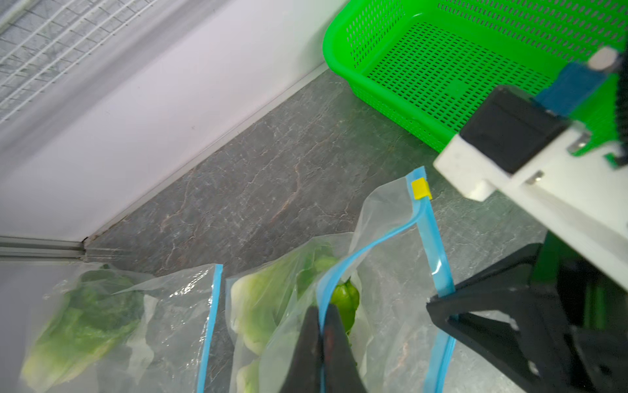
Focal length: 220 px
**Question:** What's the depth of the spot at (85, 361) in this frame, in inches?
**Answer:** 13.6 inches

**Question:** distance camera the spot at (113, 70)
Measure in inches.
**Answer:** 12.8 inches

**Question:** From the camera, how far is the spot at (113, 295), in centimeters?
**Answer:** 36.5 centimeters

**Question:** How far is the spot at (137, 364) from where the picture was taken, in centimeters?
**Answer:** 38.5 centimeters

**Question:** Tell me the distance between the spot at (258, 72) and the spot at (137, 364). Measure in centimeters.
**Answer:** 54.2 centimeters

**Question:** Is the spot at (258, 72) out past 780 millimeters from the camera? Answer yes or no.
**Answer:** no

